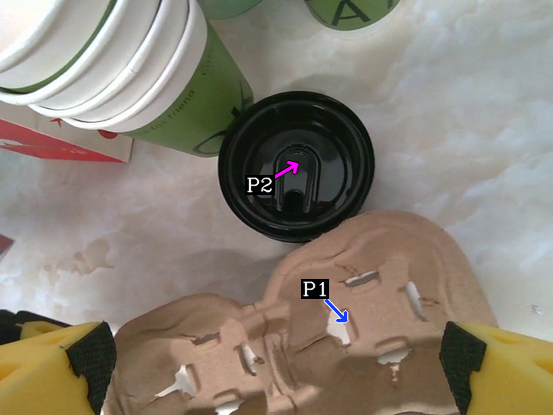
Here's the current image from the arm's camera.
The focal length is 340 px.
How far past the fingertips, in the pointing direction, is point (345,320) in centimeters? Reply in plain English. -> Roughly 8.5 cm.
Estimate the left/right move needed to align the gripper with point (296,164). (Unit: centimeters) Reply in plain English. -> It's 1.2 cm right.
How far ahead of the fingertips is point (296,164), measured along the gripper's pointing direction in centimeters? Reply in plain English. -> That'd be 12.7 cm.
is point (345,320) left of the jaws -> no
